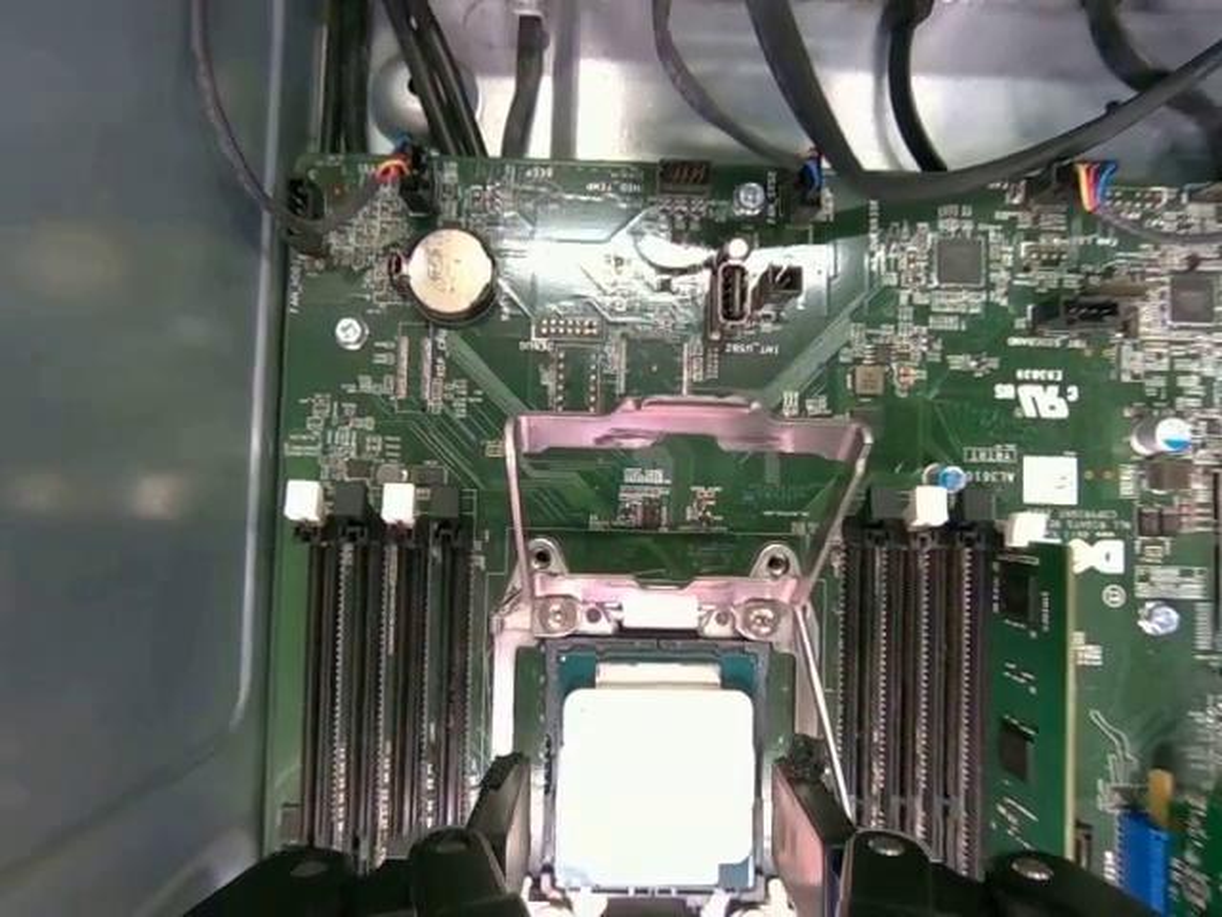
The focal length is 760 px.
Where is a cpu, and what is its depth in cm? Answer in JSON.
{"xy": [653, 784], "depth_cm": 17.0}
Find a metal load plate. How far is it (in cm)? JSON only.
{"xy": [678, 449], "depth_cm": 18.2}
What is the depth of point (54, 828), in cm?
11.2
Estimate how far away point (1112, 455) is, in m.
0.184
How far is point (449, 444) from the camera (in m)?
0.182
